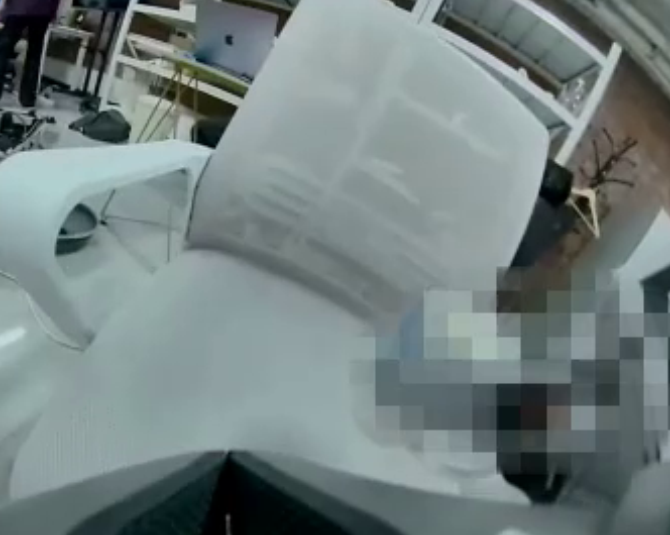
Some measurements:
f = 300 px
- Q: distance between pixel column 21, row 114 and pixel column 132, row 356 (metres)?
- roughly 1.904 m
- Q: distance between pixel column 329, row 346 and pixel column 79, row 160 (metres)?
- roughly 0.342 m
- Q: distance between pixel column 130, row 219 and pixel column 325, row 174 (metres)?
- roughly 1.016 m
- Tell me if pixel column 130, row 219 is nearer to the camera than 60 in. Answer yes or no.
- yes
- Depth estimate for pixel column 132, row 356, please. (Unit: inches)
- roughly 8.2 in
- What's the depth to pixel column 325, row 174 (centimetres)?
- roughly 42.3 cm
